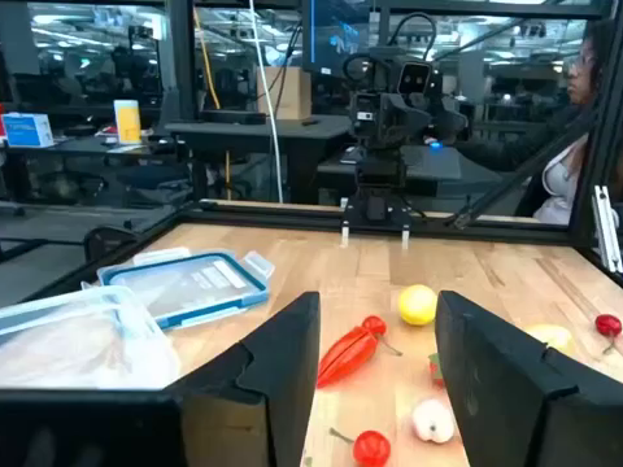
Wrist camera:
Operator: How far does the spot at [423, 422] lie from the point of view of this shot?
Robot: approx. 0.301 m
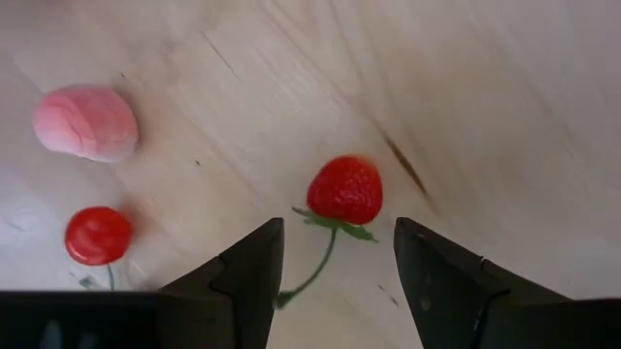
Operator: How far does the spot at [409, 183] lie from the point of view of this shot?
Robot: approx. 0.108 m
